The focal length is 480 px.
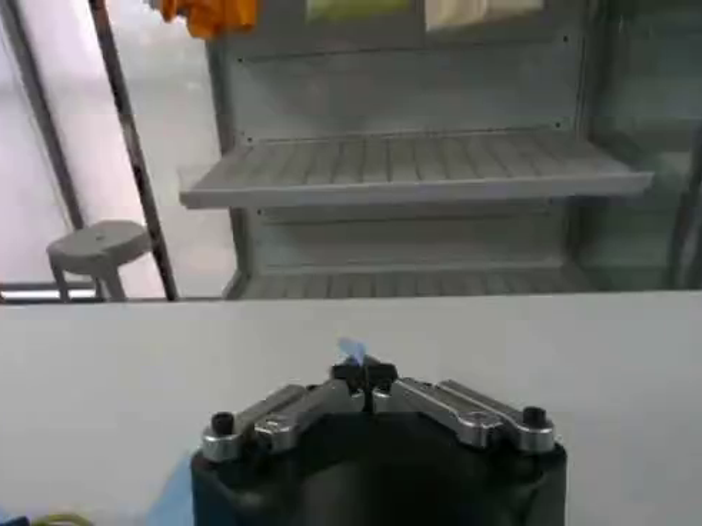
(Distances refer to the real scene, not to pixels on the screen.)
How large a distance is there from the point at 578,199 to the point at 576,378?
1.036 meters

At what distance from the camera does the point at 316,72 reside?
1.176m

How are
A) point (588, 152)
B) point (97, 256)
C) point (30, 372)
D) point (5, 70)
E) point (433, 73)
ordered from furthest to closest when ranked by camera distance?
point (5, 70) → point (97, 256) → point (433, 73) → point (588, 152) → point (30, 372)

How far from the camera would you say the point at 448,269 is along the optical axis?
134.4 cm

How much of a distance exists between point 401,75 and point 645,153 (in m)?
0.570

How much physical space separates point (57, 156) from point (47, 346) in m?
1.485

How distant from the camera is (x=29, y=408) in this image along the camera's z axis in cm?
31.3

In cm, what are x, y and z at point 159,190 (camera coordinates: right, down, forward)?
(-36.8, -13.8, 91.0)

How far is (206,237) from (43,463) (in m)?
0.902

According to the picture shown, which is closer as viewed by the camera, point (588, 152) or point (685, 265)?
point (685, 265)

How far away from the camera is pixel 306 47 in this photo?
115.4cm

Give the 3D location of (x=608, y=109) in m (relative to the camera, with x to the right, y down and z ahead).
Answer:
(0.608, -0.362, 1.116)

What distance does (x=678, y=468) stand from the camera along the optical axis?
240 mm

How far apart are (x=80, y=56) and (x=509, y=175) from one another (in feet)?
4.384

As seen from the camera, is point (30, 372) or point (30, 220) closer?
point (30, 372)

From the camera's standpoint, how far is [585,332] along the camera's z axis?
34.9 centimetres

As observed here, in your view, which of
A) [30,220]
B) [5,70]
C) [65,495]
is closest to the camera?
[65,495]

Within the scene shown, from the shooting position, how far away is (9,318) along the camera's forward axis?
0.425 metres

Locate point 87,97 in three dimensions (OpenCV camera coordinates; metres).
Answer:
(-0.835, -0.523, 1.503)

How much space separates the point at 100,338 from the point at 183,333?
6.9 cm

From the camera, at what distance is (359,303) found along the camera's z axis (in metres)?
0.407

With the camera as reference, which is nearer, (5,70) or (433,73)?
(433,73)

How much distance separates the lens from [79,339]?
0.385 metres
